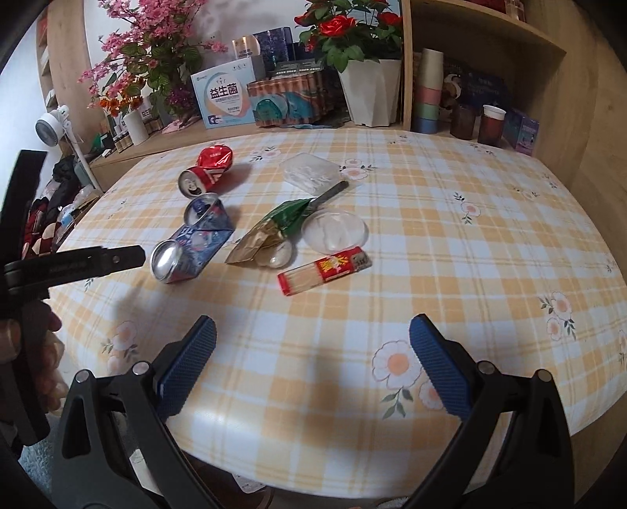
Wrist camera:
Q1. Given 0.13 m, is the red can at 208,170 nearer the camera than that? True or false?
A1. False.

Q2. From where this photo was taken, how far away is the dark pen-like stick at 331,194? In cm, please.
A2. 31.0 cm from the camera.

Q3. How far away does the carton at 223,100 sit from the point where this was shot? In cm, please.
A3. 67.1 cm or so.

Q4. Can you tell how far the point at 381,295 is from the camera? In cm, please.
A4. Roughly 20.3 cm from the viewpoint.

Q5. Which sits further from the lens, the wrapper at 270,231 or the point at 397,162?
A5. The point at 397,162 is further.

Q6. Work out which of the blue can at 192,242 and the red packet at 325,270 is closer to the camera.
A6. That would be the red packet.

